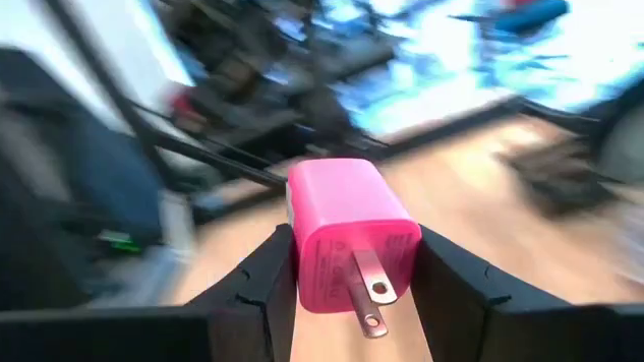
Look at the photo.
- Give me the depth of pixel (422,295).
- roughly 8.8 centimeters
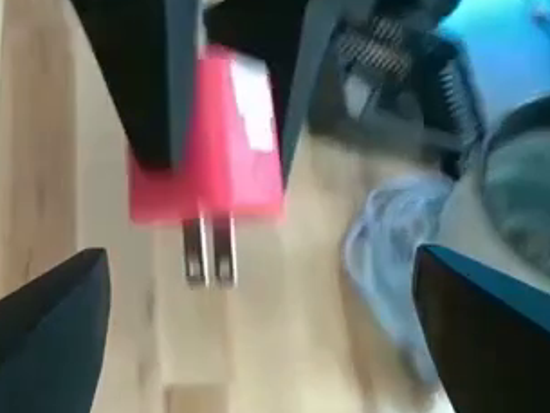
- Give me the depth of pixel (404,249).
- roughly 40.2 centimeters
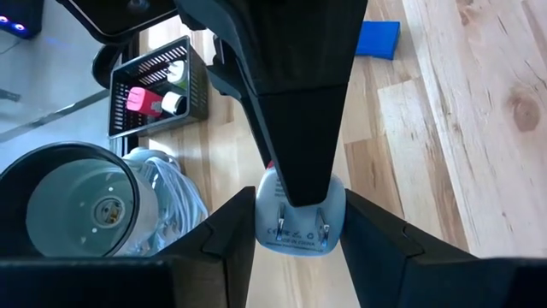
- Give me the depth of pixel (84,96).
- roughly 212.4 centimeters
